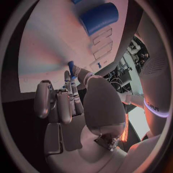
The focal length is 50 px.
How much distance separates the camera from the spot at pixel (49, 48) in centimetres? 7.1
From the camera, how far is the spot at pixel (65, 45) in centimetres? 8.7
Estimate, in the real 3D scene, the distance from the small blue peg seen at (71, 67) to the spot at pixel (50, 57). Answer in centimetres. 5.8
